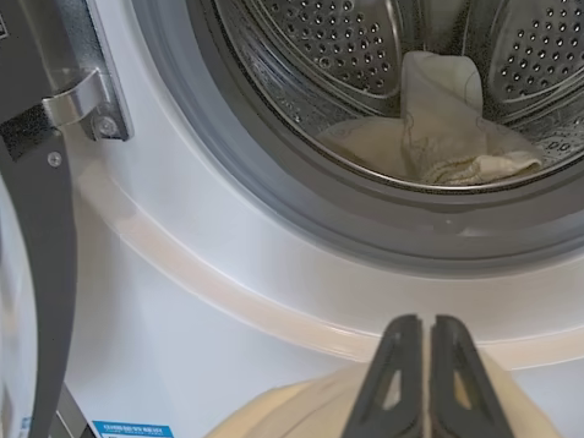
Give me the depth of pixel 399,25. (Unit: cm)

64.6 cm, roughly.

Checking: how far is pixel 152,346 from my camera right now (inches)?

Roughly 18.3 in.

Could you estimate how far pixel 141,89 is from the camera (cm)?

It's 35.4 cm away.

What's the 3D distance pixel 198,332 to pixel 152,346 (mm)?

That's roughly 43 mm.

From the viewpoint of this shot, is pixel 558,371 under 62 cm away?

yep

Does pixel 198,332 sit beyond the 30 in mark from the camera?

nope

